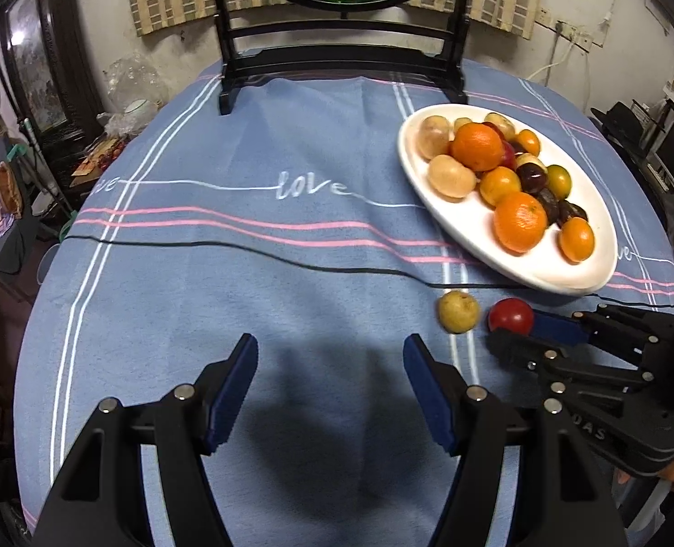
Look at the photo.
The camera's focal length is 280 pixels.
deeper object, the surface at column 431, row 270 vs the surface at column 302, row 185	The surface at column 302, row 185
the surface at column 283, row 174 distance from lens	9.3 inches
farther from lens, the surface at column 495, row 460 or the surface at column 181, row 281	The surface at column 181, row 281
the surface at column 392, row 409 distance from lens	5.8 inches
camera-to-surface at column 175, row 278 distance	7.2 inches
